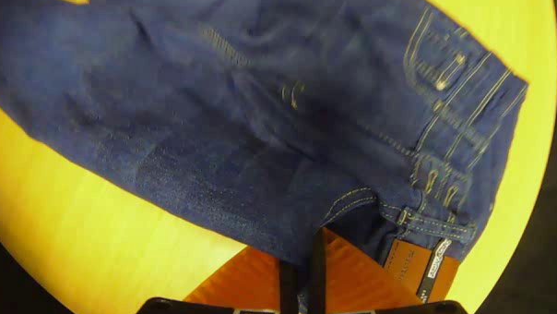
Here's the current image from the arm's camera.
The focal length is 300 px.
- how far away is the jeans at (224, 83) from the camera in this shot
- 21 cm
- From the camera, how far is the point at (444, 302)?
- 7 cm
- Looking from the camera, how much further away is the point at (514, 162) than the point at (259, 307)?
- 11 cm
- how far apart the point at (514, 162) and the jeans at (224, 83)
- 25 cm
